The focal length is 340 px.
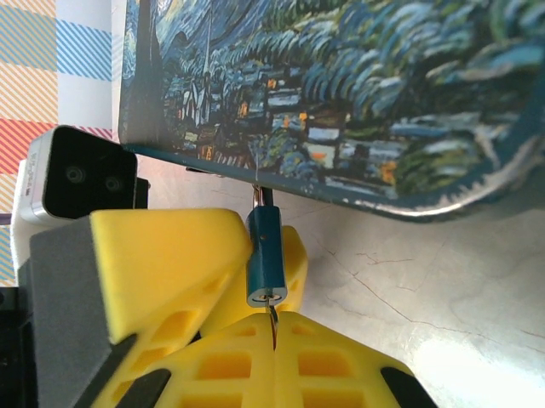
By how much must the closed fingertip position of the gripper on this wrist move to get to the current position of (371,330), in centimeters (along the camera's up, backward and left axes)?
(-1.9, -5.0, -4.3)

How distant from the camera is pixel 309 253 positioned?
0.568 ft

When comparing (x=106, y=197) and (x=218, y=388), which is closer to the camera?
(x=218, y=388)

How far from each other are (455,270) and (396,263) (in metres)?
0.023

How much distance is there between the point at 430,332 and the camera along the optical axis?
12.2 cm

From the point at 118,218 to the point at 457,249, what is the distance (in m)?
0.107

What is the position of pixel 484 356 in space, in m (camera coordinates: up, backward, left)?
(-0.049, -0.107, -0.070)

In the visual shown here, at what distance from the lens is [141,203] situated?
0.574ft

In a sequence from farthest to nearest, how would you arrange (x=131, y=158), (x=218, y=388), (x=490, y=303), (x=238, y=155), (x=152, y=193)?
(x=152, y=193), (x=131, y=158), (x=490, y=303), (x=238, y=155), (x=218, y=388)

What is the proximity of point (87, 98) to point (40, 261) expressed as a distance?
1.971 feet

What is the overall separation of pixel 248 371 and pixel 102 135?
25.47 inches

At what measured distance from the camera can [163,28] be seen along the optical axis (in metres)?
0.121

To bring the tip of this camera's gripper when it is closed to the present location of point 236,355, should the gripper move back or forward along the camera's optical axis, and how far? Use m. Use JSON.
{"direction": "back", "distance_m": 0.022}

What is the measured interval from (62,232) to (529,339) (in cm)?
13.8

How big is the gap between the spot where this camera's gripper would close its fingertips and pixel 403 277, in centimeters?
6.4

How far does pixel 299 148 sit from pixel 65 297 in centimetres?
7.2

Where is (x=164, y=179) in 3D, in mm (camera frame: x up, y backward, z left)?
(27, -352, 109)

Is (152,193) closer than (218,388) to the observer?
No

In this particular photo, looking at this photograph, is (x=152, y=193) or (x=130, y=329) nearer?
(x=130, y=329)

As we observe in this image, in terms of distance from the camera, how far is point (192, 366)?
6.5 centimetres

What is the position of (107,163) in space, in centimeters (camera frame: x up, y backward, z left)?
(2.0, -16.0, 7.7)

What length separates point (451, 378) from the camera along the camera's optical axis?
116mm

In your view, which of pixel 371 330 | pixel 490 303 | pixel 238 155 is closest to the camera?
pixel 238 155

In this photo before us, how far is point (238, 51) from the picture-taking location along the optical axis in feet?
0.261

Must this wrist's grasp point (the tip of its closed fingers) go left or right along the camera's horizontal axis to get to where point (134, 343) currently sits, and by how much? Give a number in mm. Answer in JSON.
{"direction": "left", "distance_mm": 32}

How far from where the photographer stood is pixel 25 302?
11.4 centimetres

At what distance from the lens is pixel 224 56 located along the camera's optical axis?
8.5 cm
